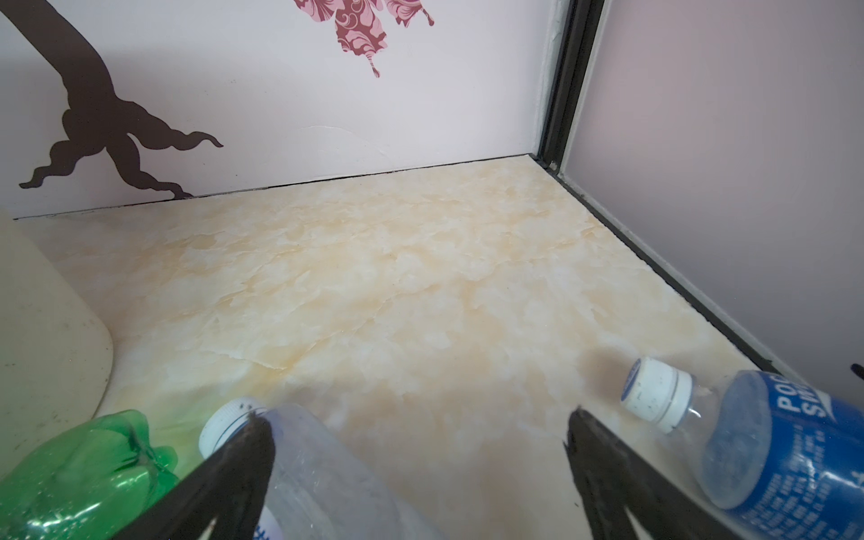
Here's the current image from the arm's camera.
<question>To avoid the green bottle at (94, 477), does the gripper go right or left?</question>
<answer>Right</answer>
<question>Which lateral direction should the end effector move to line up with the blue bottle at (766, 439)?</question>
<answer>Right</answer>
<question>Considering only vertical motion in the image, which direction moves the gripper away from the blue bottle at (766, 439)?</question>
<answer>Up</answer>
